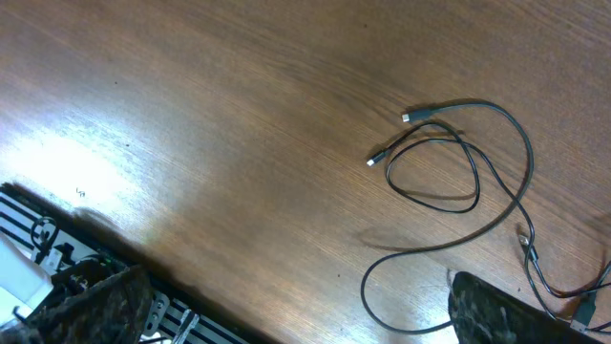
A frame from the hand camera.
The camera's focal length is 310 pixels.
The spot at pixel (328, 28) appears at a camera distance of 36 cm.
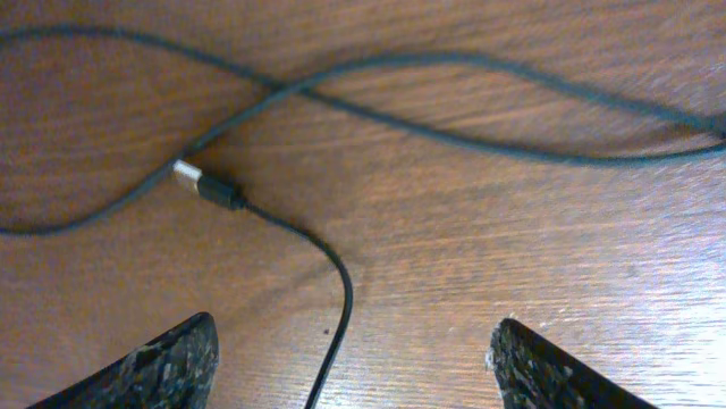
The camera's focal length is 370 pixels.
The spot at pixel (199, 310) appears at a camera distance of 18 cm.
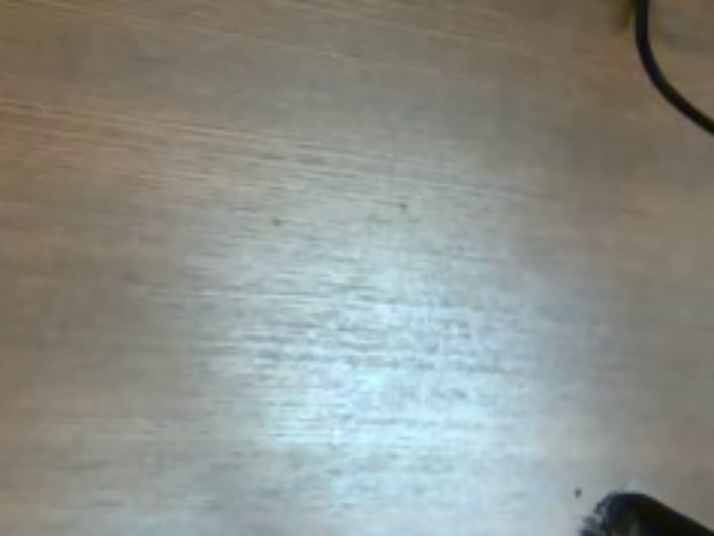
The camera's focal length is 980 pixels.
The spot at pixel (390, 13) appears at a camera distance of 27 cm.
